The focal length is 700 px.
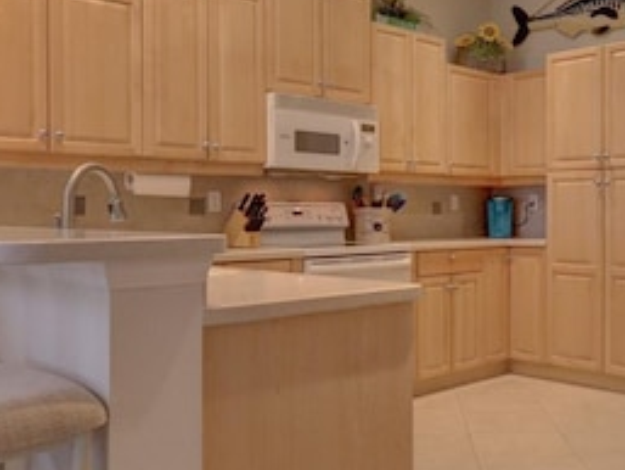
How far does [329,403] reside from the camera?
1.63m

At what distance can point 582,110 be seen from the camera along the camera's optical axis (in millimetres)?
4171

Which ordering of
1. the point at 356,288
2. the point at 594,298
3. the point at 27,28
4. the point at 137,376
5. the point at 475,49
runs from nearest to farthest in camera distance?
the point at 137,376
the point at 356,288
the point at 27,28
the point at 594,298
the point at 475,49

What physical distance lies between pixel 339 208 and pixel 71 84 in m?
1.67

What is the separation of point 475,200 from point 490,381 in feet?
4.72

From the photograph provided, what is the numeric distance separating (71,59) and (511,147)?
2.98 m

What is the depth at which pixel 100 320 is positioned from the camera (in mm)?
1329

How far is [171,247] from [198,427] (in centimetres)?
36

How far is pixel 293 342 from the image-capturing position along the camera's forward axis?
5.14 feet

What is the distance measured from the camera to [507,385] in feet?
14.3

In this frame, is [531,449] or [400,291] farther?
[531,449]

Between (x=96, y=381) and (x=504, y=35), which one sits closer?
(x=96, y=381)

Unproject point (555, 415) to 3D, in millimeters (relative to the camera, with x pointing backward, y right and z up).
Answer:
(-3706, 1333, -977)

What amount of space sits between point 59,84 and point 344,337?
81.5 inches

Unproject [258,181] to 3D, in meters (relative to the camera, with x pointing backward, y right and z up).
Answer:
(-4.13, -0.28, 0.31)

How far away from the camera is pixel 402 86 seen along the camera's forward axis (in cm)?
438

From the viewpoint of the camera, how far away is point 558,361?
4.34 m

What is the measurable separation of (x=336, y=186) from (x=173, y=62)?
1.41 m

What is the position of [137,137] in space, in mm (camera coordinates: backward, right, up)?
(-3355, -771, 449)

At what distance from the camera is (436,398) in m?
4.16

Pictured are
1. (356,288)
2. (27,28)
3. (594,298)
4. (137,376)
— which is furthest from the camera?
(594,298)

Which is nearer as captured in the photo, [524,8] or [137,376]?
[137,376]

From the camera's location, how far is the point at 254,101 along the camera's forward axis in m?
3.69
